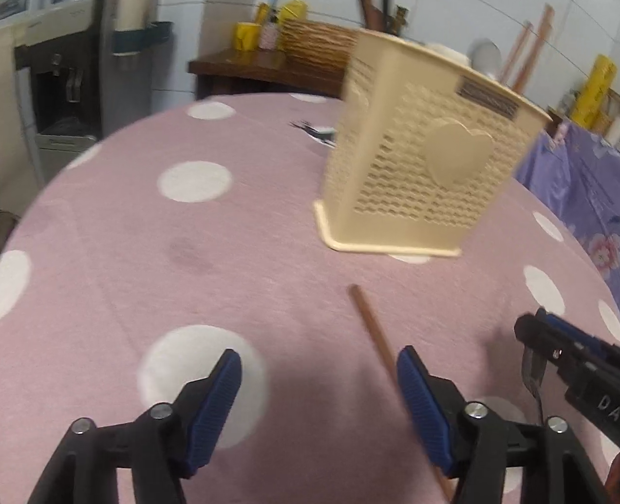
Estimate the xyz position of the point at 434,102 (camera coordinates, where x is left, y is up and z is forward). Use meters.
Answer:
(-0.069, 0.086, 0.144)

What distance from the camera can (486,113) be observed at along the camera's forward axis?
0.484 feet

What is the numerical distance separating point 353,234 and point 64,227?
0.797 ft

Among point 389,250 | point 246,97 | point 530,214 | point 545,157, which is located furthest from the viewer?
point 545,157

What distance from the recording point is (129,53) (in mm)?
513

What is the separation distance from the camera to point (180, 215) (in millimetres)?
222

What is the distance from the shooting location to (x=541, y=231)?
14.14 inches

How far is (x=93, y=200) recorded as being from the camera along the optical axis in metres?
0.217

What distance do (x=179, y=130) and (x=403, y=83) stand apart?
0.297 meters

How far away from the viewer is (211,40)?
2.375ft

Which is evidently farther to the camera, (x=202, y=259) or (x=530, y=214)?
(x=530, y=214)

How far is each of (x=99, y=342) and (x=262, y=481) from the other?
119 millimetres

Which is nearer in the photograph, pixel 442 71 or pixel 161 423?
pixel 161 423

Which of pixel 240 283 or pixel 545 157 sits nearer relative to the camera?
pixel 240 283

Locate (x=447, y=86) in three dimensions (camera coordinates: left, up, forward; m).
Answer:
(-0.075, 0.094, 0.136)

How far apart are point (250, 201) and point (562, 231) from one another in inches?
20.46

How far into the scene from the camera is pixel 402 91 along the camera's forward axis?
0.456ft

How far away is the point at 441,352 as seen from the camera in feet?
0.585

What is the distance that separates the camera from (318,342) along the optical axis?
0.555 feet

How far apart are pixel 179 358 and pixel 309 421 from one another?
0.077 metres

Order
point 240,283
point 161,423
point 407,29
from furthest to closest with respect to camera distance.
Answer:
1. point 407,29
2. point 240,283
3. point 161,423

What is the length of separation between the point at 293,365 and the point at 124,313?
10.8 centimetres

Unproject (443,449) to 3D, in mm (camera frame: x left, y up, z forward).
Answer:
(-33, -49, 57)
